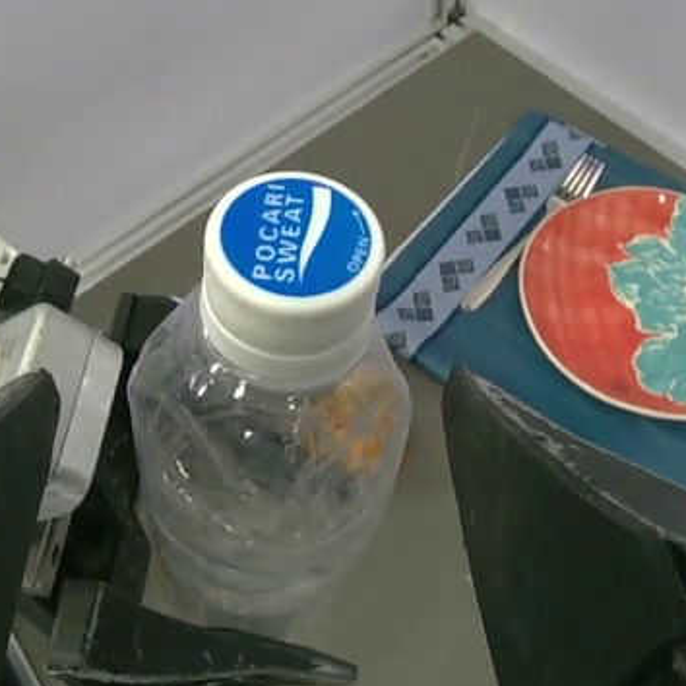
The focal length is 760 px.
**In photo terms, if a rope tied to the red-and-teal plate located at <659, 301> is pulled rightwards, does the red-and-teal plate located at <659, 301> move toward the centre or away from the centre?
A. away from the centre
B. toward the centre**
A. away from the centre

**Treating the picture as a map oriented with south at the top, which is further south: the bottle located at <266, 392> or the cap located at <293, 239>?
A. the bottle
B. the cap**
B. the cap

